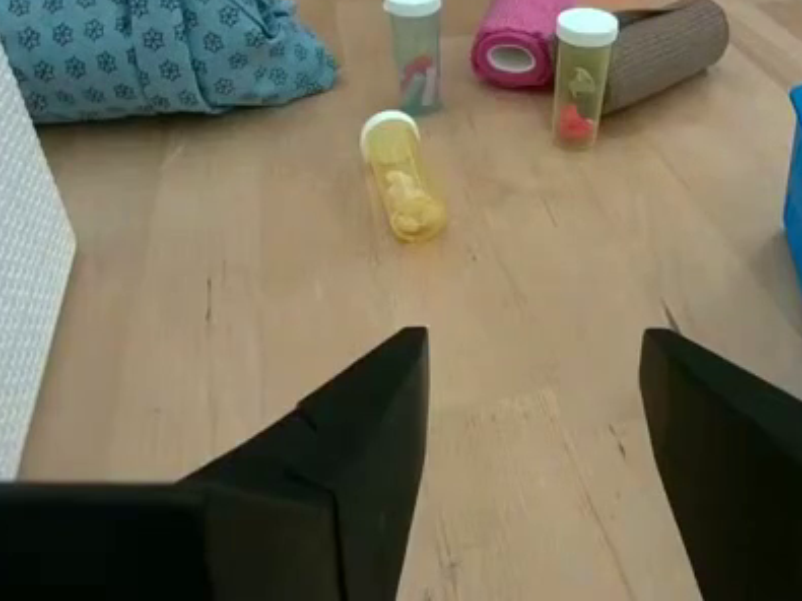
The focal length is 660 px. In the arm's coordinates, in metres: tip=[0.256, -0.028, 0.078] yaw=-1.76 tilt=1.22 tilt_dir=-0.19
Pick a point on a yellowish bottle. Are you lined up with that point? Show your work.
Yellowish bottle: pixel (398, 193)
Where the gripper would land if it went straight down: below the image
Offset right in the image ≈ -0.044 m
Offset up in the image ≈ 0.181 m
Image right, in the arm's axes = (cos(yaw), sin(yaw)) = (cos(-1.76), sin(-1.76)) = (-0.188, -0.982)
Image up, in the arm's axes = (-sin(yaw), cos(yaw)) = (0.982, -0.188)
Move = offset right * image right + offset up * image up = -0.044 * (-0.188, -0.982) + 0.181 * (0.982, -0.188) = (0.186, 0.009) m
Target = tip + move = (0.256, -0.028) + (0.186, 0.009) = (0.442, -0.019) m
Distance to move = sqrt(0.186^2 + 0.009^2) = 0.186 m
Lined up (within 0.02 m)? 0.186 >= 0.02, so no
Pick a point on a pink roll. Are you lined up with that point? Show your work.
Pink roll: pixel (522, 35)
Where the gripper would land if it went straight down: below the image
Offset right in the image ≈ 0.020 m
Offset up in the image ≈ 0.279 m
Image right, in the arm's axes = (cos(yaw), sin(yaw)) = (cos(-1.76), sin(-1.76)) = (-0.188, -0.982)
Image up, in the arm's axes = (-sin(yaw), cos(yaw)) = (0.982, -0.188)
Move = offset right * image right + offset up * image up = 0.020 * (-0.188, -0.982) + 0.279 * (0.982, -0.188) = (0.270, -0.072) m
Target = tip + move = (0.256, -0.028) + (0.270, -0.072) = (0.526, -0.100) m
Distance to move = sqrt(0.270^2 + (-0.072)^2) = 0.279 m
Lined up (within 0.02 m)? 0.279 >= 0.02, so no
